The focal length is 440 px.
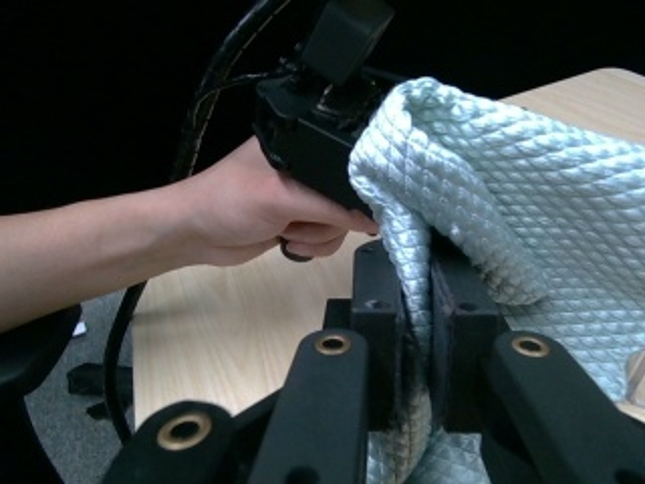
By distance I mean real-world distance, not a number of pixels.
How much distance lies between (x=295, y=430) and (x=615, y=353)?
85 millimetres

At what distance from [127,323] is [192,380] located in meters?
0.08

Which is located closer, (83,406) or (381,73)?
(381,73)

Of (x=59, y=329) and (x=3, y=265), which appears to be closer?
(x=3, y=265)

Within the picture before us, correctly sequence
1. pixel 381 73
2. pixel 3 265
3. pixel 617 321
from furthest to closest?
pixel 3 265
pixel 381 73
pixel 617 321

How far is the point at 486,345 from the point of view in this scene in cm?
7.0

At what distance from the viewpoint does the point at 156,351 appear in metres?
0.31

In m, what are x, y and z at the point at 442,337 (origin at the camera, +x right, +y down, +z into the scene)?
(0.021, 0.017, 0.075)

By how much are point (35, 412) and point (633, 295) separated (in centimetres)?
126.6

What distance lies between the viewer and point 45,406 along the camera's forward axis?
106.7cm

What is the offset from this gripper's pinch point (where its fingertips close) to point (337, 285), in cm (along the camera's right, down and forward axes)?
(-0.7, 2.6, 21.5)

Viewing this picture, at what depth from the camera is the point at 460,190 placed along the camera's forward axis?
80mm

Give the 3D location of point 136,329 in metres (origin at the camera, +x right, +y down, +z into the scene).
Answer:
(-0.133, 0.063, 0.327)

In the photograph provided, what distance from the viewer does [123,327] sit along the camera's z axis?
13.14 inches

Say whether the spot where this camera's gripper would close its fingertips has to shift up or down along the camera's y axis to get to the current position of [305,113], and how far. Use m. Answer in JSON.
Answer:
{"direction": "up", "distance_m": 0.062}

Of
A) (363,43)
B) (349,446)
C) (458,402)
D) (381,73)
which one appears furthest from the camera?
(381,73)

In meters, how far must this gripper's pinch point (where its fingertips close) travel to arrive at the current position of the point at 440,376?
0.04

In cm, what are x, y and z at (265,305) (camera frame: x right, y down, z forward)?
(-4.1, 4.6, 32.4)

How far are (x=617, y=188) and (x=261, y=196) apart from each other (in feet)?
0.55

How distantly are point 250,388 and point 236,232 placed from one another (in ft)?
0.34

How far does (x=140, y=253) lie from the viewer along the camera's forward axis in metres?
0.26

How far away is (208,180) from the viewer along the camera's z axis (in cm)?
23.4

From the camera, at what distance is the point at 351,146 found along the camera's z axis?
0.18 meters

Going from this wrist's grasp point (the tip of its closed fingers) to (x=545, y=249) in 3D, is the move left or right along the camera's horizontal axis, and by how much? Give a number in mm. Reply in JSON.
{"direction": "right", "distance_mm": 30}

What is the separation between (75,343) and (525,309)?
1317 mm

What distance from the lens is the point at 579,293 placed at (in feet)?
0.32

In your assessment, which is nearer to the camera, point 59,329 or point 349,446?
point 349,446
